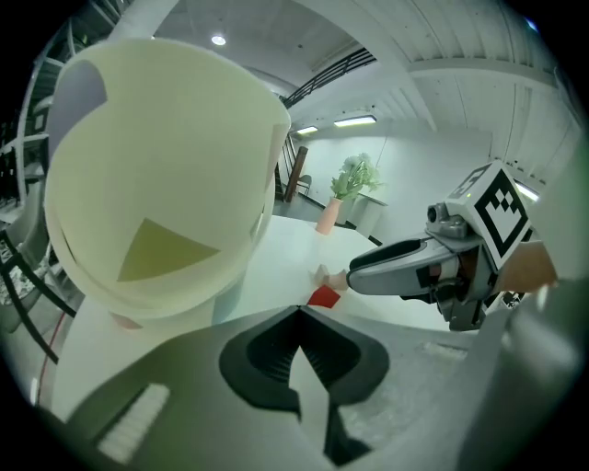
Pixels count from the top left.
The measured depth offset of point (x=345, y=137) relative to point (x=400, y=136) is 3.5 feet.
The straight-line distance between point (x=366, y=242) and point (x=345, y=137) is 11.8 feet.
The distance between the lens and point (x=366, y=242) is 1.9 feet.
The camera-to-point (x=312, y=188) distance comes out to 12.8 feet.
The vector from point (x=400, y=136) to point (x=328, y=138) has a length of 6.8 feet.
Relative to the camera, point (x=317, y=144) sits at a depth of 12.5 feet.
